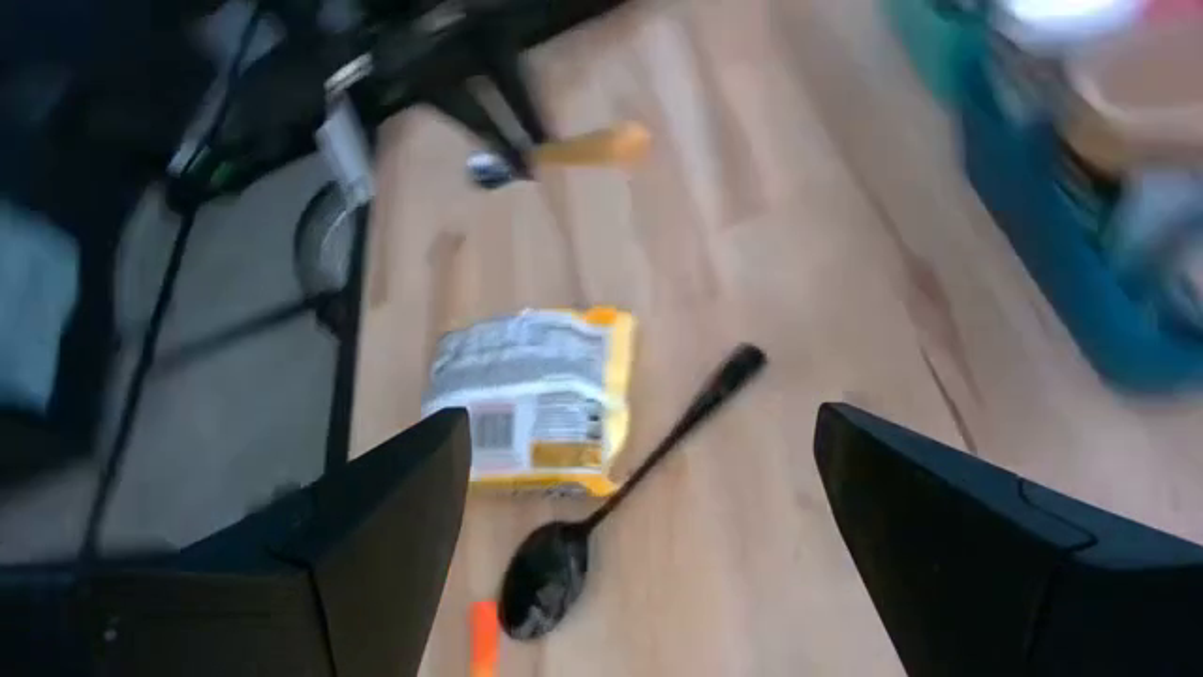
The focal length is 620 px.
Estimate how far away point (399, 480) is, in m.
0.077
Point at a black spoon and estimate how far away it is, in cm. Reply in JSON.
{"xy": [549, 565], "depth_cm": 31.9}
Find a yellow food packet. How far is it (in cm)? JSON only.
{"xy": [532, 367], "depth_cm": 34.5}
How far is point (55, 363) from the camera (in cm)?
200.3
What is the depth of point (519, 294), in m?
0.433
